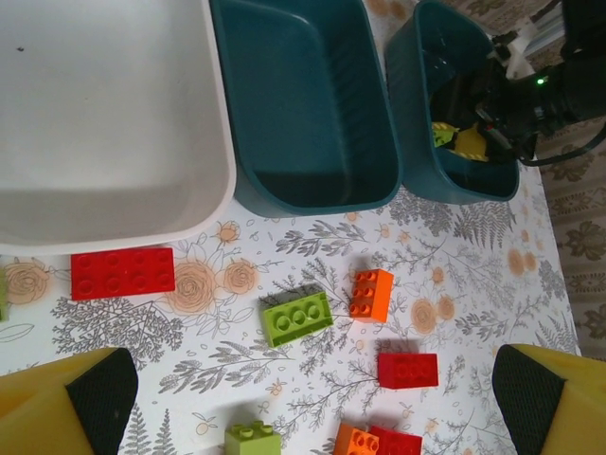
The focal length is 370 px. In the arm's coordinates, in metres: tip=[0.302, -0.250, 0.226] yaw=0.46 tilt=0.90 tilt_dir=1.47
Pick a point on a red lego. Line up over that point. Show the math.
Red lego: at (123, 271)
Going straight down, the gripper lands at: (152, 344)
Offset right in the picture ≈ -0.027 m
Offset up in the picture ≈ 0.048 m
Picture right, in the arm's axes = (cos(yaw), sin(yaw)) = (cos(0.46), sin(0.46)) = (0.896, 0.444)
Picture up, in the arm's axes = (-sin(yaw), cos(yaw)) = (-0.444, 0.896)
Move = offset right · picture right + offset up · picture up = -0.027 · (0.896, 0.444) + 0.048 · (-0.444, 0.896) = (-0.046, 0.031) m
New position = tip + move = (0.302, -0.250) + (-0.046, 0.031) = (0.256, -0.219) m
Distance to move = √((-0.046)² + 0.031²) = 0.055 m
Lined up before moving (within 0.02 m)? 0.055 ≥ 0.02, so no
